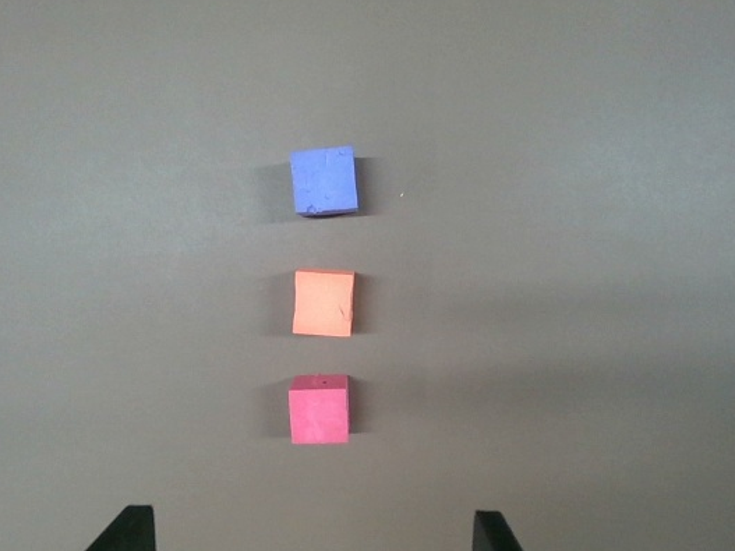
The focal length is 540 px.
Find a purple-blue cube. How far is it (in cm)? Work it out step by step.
Pixel: (324, 177)
Edges: (321, 150), (327, 213)
Apparent size = sqrt((327 - 321)**2 + (213 - 150)**2) = 63 px
Actual size ~ 6.1 cm
Depth = focal length * actual size / apparent size = 540 * 6.1 / 63 = 52.3 cm
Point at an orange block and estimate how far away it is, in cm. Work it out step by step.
Pixel: (324, 292)
Edges: (322, 335), (325, 271)
Apparent size = sqrt((325 - 322)**2 + (335 - 271)**2) = 64 px
Actual size ~ 6.5 cm
Depth = focal length * actual size / apparent size = 540 * 6.5 / 64 = 54.8 cm
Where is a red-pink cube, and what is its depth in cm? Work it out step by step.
Pixel: (318, 396)
Edges: (289, 409), (347, 409)
Apparent size = 347 - 289 = 58 px
Actual size ~ 6.1 cm
Depth = focal length * actual size / apparent size = 540 * 6.1 / 58 = 56.8 cm
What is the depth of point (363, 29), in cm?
55.4
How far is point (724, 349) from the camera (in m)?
0.604
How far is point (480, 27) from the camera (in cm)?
55.2
